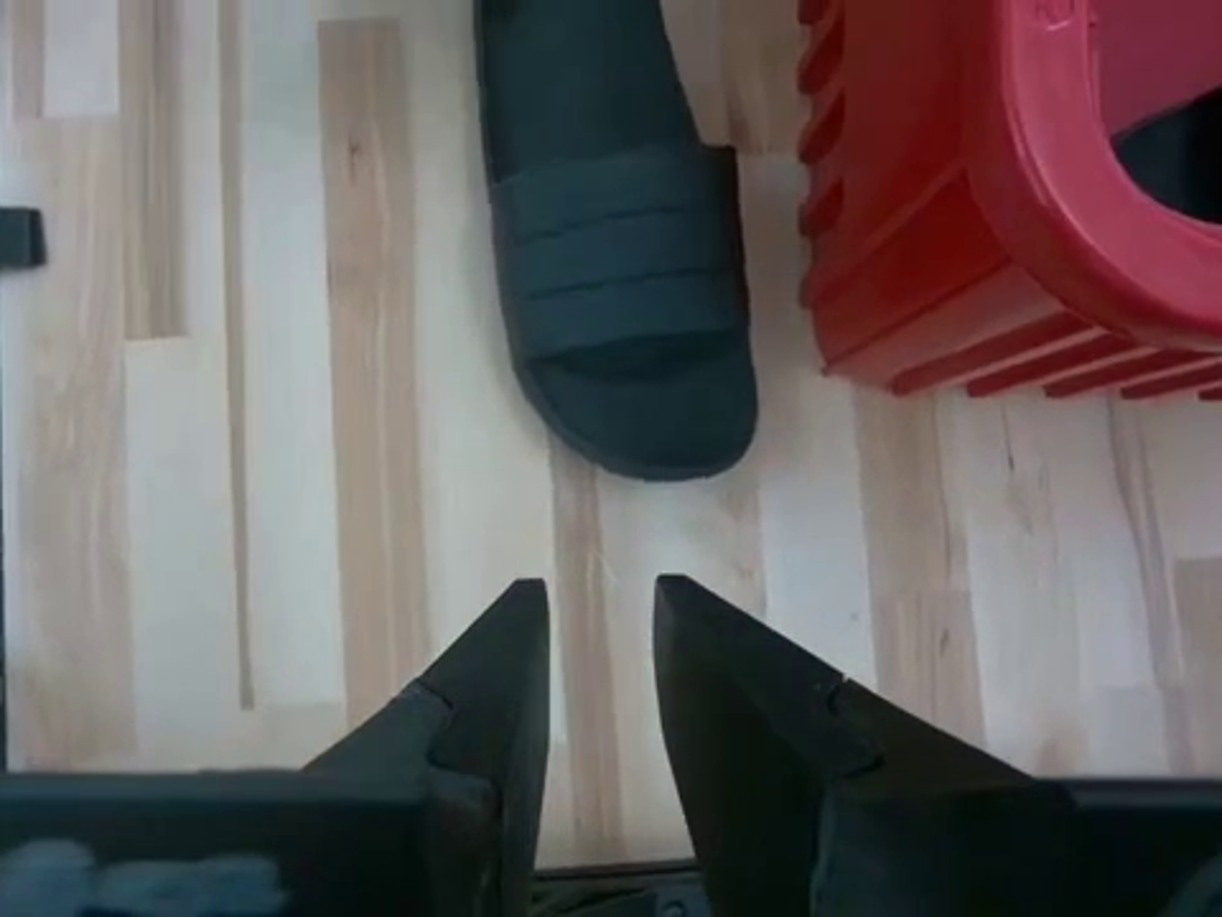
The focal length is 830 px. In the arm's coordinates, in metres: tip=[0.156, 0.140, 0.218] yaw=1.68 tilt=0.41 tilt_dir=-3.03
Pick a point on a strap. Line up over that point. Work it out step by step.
Strap: pixel (614, 227)
Going straight down, the gripper lands at: (550, 537)
Gap right in the image ≈ 0.021 m
Gap up in the image ≈ 0.113 m
Image right, in the arm's axes = (cos(yaw), sin(yaw)) = (cos(1.68), sin(1.68)) = (-0.109, 0.994)
Image up, in the arm's axes = (-sin(yaw), cos(yaw)) = (-0.994, -0.109)
Move = gap right * image right + gap up * image up = 0.021 * (-0.109, 0.994) + 0.113 * (-0.994, -0.109) = (-0.115, 0.009) m
New position = tip + move = (0.156, 0.140) + (-0.115, 0.009) = (0.041, 0.149) m
Distance to move = sqrt((-0.115)^2 + 0.009^2) = 0.115 m
Lined up to begin with (within 0.02 m)? 0.115 >= 0.02, so no
